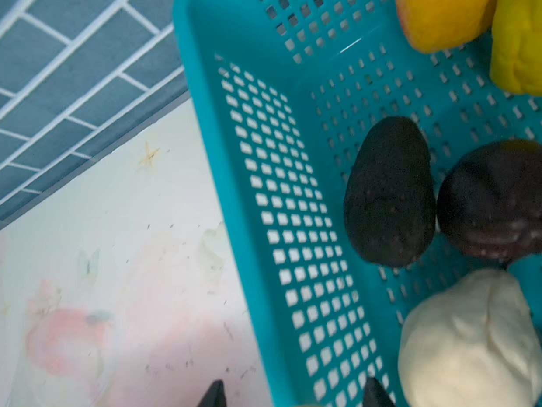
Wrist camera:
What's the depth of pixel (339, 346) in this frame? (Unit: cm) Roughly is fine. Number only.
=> 16
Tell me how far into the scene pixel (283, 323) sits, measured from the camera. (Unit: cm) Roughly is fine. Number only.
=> 14
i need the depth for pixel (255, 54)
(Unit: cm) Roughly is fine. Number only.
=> 23
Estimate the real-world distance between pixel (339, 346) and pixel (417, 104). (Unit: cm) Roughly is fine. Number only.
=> 17
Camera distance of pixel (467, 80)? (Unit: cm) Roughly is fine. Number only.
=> 21
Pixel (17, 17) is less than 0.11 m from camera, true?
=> no
